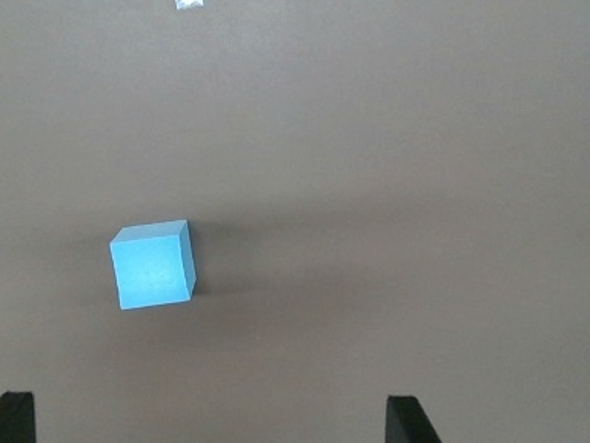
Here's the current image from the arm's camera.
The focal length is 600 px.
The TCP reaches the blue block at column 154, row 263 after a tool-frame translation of 0.073 m left, 0.038 m down and 0.344 m forward.
